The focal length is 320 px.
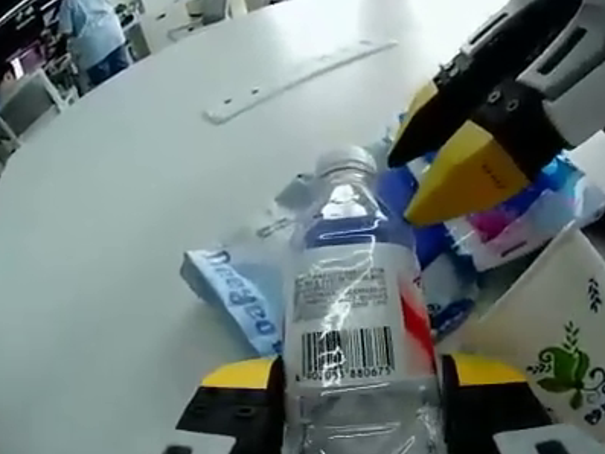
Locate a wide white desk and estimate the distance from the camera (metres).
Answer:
[139, 198], 0.271 metres

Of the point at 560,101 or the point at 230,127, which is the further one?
the point at 230,127

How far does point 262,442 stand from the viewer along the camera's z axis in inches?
2.64

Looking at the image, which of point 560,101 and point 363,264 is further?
point 363,264

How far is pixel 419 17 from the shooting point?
504 mm

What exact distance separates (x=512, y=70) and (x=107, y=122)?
0.54 meters

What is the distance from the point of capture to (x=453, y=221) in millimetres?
164

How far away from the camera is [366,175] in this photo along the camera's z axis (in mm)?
146

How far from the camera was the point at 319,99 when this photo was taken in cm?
31.8

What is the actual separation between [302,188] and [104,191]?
0.23 meters

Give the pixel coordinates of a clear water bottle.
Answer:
(357, 351)

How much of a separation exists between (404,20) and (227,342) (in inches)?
23.61

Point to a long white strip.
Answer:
(299, 79)

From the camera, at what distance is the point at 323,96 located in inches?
12.66

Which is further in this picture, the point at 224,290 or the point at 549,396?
the point at 224,290

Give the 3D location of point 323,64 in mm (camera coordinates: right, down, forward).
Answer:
(22, -210, 381)

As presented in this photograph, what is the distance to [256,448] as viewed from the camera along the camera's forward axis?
0.06 m

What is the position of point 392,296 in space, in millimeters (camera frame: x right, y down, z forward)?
(29, 23, 101)

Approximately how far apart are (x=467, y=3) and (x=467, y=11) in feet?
0.39

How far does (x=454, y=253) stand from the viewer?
6.50 inches
